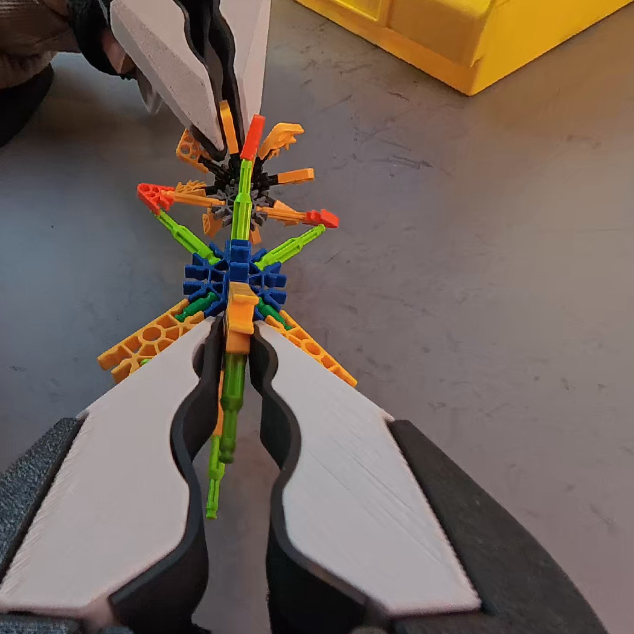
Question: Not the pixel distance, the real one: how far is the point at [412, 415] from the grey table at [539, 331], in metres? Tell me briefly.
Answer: The Euclidean distance from the point at [412, 415] to the grey table at [539, 331] measures 0.067 m.

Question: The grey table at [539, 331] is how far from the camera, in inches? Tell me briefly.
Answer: The z-distance from the camera to the grey table at [539, 331] is 8.6 in.

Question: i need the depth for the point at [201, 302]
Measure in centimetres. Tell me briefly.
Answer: The camera is separated from the point at [201, 302] by 16.3 cm.

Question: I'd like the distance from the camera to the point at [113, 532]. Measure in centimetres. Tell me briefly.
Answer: Measured from the camera, the point at [113, 532] is 6.6 cm away.

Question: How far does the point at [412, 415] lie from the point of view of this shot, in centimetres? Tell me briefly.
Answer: The point at [412, 415] is at a depth of 19.4 cm.

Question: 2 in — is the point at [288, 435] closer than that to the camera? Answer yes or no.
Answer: No

